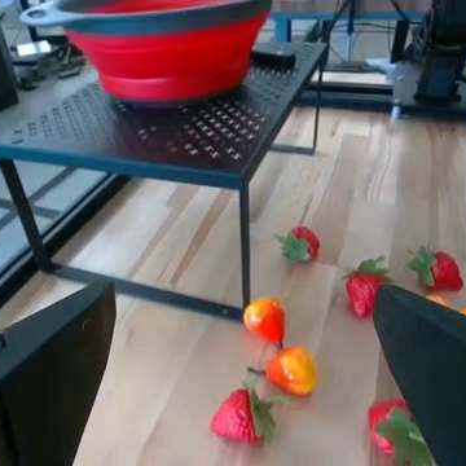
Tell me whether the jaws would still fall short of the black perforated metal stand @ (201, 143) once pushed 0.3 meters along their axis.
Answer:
no
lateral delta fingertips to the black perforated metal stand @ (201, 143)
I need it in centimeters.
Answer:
2 centimeters left
